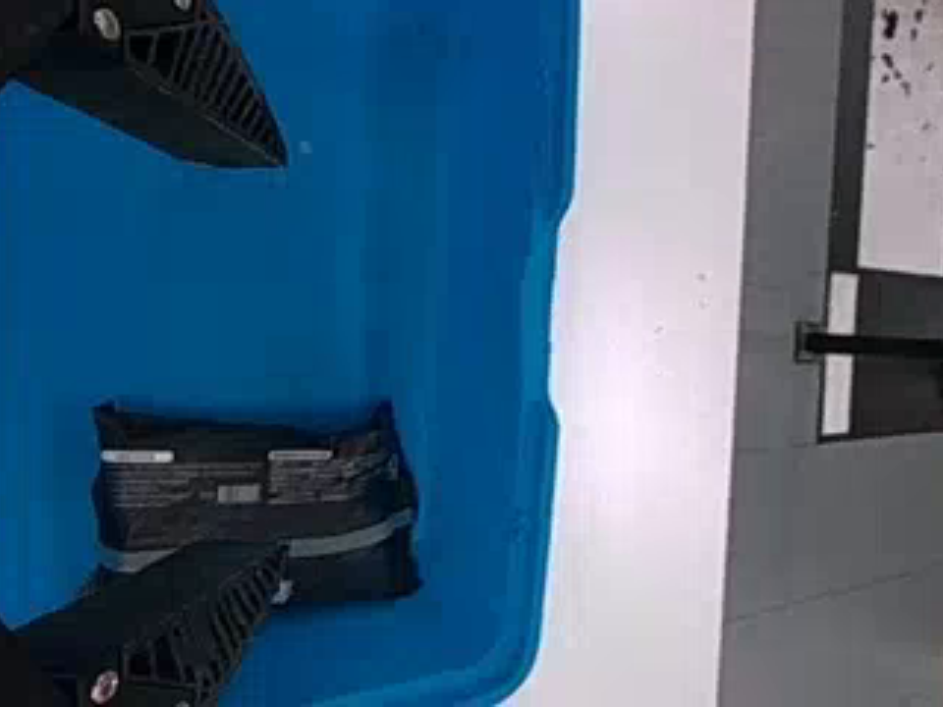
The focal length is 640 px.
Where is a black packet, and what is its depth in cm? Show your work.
Position in the image: (201, 478)
Edge pixels: (95, 503), (416, 503)
Apparent span = 416 - 95 = 321 px
Real span ≈ 12.6 cm
Depth = focal length × real span / apparent span = 640 × 12.6 / 321 = 25.1 cm
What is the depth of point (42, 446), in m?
0.236
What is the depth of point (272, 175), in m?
0.269
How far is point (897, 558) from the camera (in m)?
1.784
